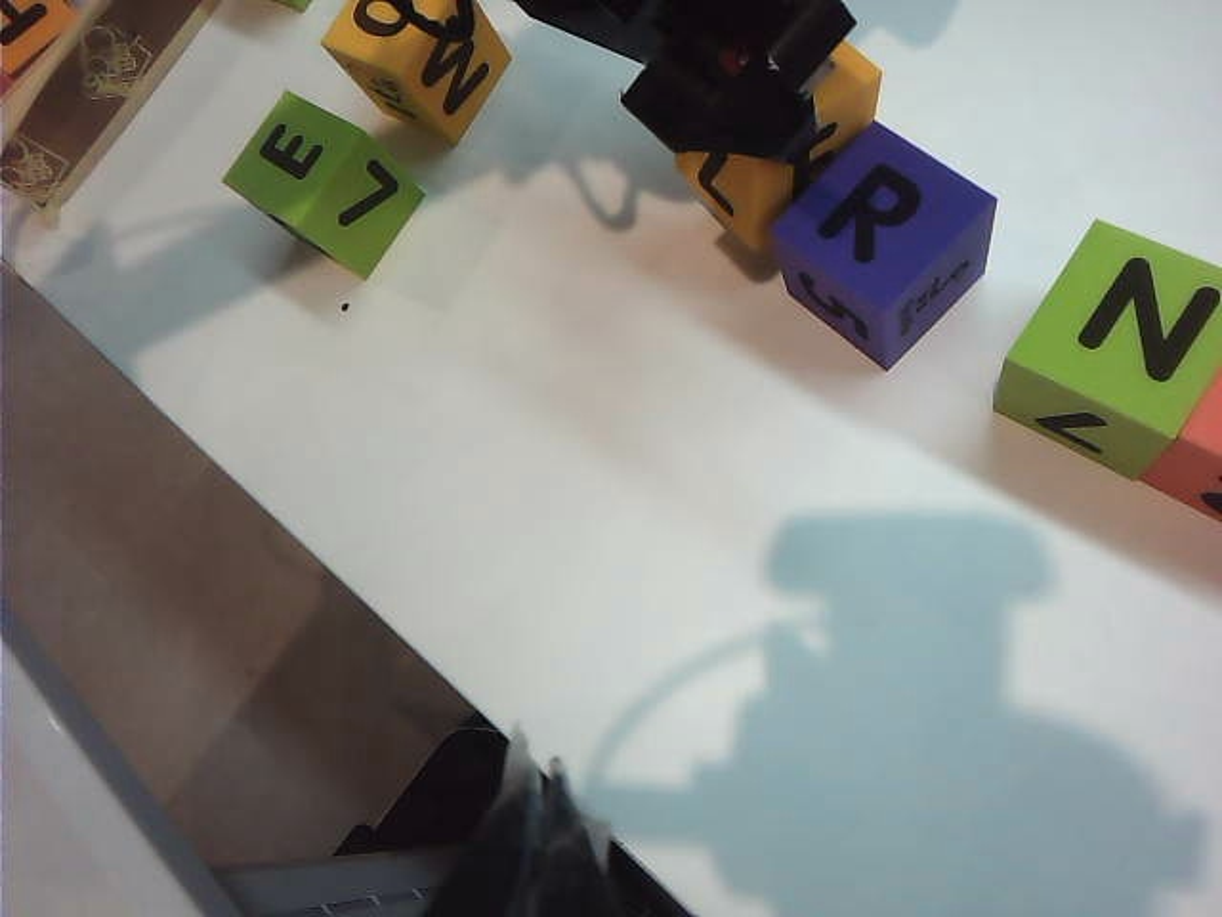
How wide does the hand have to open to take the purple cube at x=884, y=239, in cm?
Somewhere near 6.6 cm.
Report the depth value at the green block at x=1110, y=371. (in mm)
About 247 mm from the camera.
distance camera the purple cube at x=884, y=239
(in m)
0.279 m or so.
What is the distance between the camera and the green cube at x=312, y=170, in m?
Estimated at 0.364 m.
